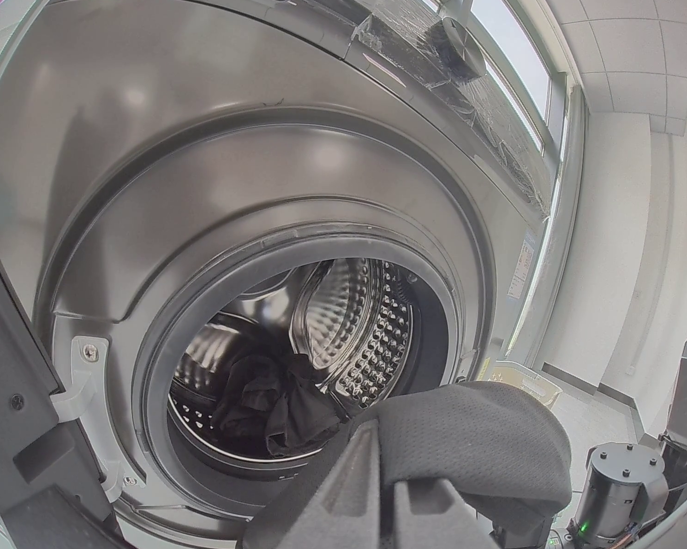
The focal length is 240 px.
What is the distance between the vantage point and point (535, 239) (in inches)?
12.26

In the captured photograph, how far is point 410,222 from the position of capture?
7.46 inches

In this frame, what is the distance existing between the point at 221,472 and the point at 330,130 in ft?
1.081

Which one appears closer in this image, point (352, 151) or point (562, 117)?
point (352, 151)

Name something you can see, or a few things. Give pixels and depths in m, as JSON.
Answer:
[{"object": "drum", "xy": [352, 331], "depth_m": 0.550}]

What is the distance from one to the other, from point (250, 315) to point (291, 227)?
1.079 ft

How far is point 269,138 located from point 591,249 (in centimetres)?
245.1

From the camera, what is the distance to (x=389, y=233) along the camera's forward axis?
0.583 ft

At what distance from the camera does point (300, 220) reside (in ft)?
0.480

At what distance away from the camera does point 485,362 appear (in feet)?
1.022

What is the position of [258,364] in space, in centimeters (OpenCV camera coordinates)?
(-15.8, 16.0, 41.1)

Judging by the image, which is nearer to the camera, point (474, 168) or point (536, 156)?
point (474, 168)

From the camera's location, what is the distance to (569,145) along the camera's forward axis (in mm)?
1403

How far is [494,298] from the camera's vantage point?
10.96 inches

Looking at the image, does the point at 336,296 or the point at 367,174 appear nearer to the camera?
the point at 367,174

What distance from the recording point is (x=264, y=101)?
11.2cm

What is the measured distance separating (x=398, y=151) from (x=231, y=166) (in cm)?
11.2

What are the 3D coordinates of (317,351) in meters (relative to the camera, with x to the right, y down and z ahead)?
(-0.061, 0.172, 0.527)
